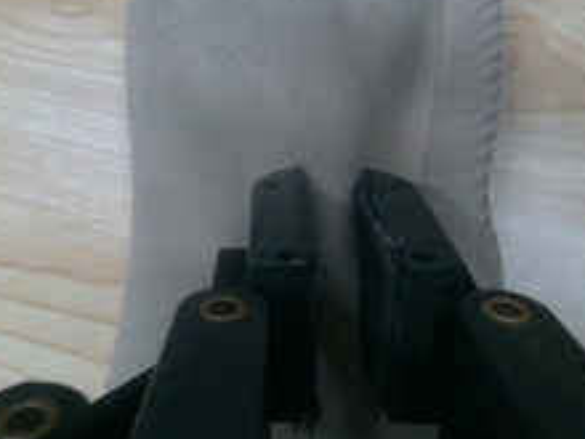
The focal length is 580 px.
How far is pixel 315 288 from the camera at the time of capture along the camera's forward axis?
0.270 ft

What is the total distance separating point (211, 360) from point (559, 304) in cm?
7.6

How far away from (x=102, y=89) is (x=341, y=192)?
6.6cm

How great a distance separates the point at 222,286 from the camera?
8.3 cm

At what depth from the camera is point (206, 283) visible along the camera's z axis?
9.6 centimetres

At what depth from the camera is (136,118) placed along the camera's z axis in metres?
0.116

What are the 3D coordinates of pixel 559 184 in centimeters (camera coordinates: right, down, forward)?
(5.4, -0.7, 11.9)

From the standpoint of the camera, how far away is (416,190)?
94mm

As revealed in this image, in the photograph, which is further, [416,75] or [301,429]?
[416,75]

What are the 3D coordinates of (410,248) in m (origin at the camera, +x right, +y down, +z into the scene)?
(0.016, 0.004, 0.079)

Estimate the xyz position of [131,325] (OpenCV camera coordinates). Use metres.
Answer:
(-0.029, 0.019, 0.103)

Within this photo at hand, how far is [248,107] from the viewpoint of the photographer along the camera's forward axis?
0.365 ft

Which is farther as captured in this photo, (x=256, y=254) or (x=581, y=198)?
(x=581, y=198)

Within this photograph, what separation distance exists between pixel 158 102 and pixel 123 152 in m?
0.014

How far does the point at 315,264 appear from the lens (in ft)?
0.267

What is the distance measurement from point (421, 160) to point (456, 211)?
0.037 ft

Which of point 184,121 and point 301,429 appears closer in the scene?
point 301,429

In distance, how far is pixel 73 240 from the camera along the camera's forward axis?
4.72 inches

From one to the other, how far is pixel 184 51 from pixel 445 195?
6.0cm

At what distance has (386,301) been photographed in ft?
0.259

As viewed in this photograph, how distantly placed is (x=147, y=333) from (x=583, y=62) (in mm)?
108
